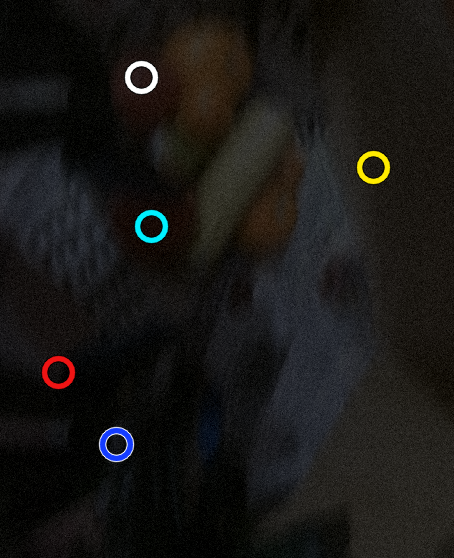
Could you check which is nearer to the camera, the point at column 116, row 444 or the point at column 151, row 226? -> The point at column 151, row 226
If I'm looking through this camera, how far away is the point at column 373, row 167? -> 28.9 centimetres
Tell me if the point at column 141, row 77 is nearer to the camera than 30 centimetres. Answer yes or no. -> Yes
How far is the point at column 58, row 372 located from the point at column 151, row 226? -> 10.9 centimetres
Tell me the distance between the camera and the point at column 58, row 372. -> 15.0 centimetres
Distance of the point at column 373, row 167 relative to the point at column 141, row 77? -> 27.7 centimetres
